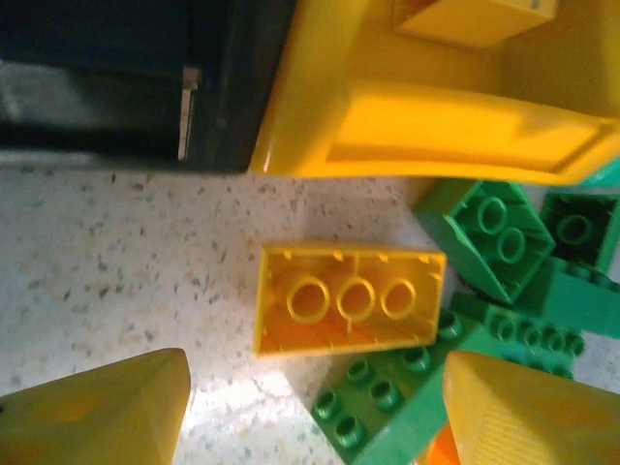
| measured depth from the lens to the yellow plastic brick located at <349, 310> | 11.9 cm |
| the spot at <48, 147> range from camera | 7.2 cm |
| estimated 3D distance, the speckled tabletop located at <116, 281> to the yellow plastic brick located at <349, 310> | 7.0 cm |
